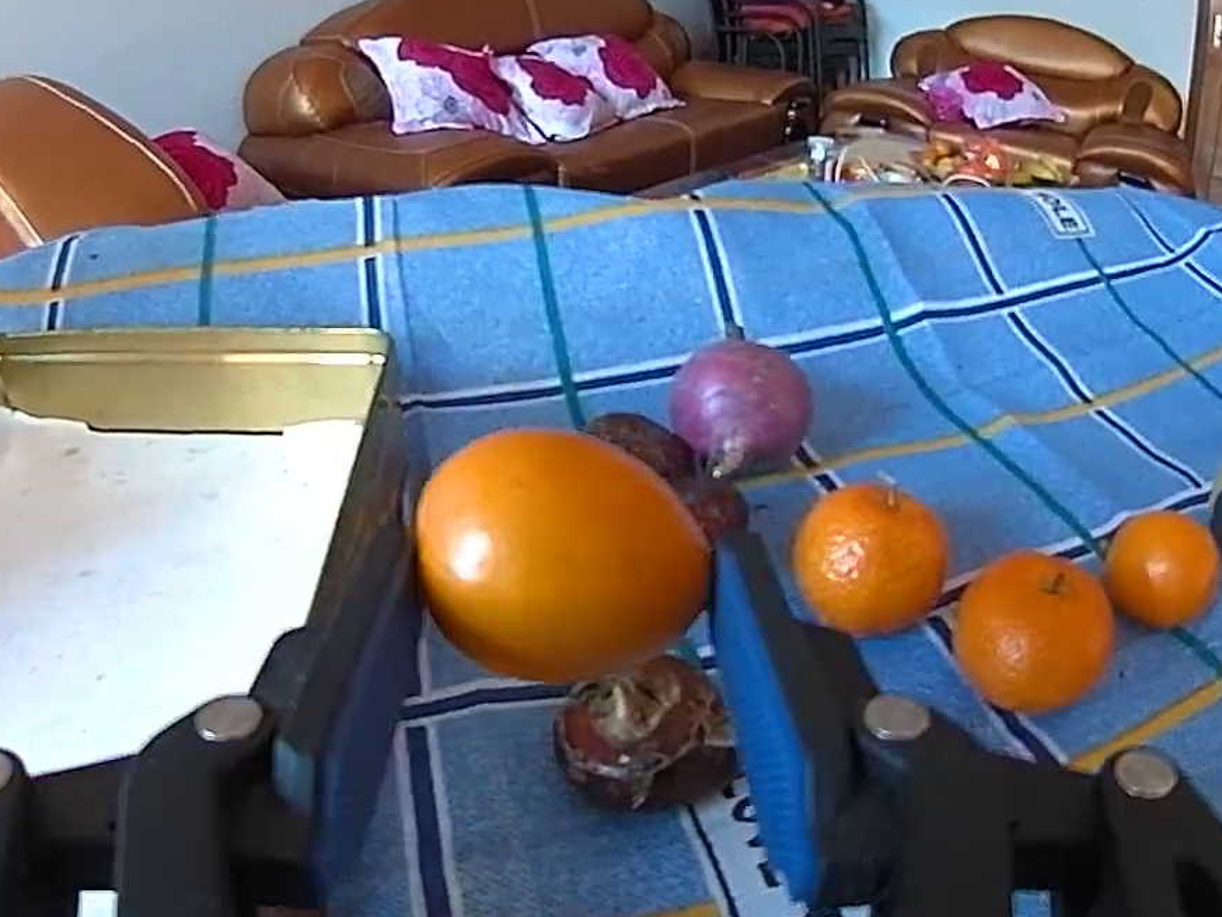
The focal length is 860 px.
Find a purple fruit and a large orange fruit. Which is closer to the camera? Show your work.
Purple fruit: at (740, 403), depth ≈ 29.0 cm
Large orange fruit: at (562, 554), depth ≈ 10.4 cm
Compare the depths: 10.4 < 29.0
Closer to the camera: large orange fruit
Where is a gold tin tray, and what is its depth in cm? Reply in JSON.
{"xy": [170, 372], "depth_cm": 31.5}
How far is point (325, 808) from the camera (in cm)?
6.9
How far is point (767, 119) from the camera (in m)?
3.185
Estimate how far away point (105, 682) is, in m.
0.204
